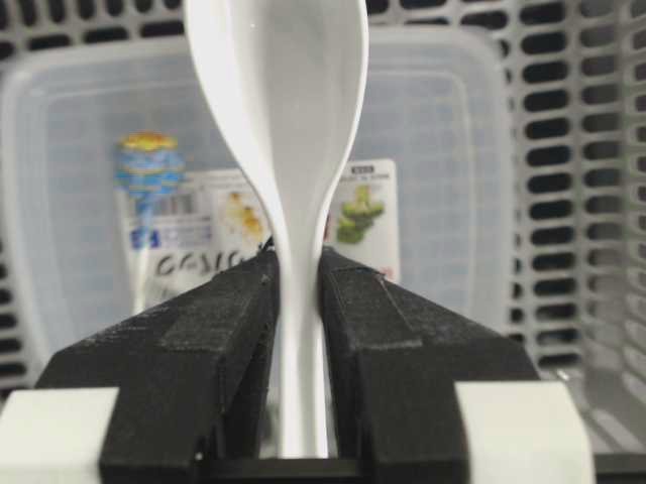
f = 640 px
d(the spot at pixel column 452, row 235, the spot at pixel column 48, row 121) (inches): 7
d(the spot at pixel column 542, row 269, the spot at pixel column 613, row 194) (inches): 2
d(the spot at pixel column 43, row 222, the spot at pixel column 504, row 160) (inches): 8
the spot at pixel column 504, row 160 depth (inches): 10
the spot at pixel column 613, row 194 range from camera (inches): 13
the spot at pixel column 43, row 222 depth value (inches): 11
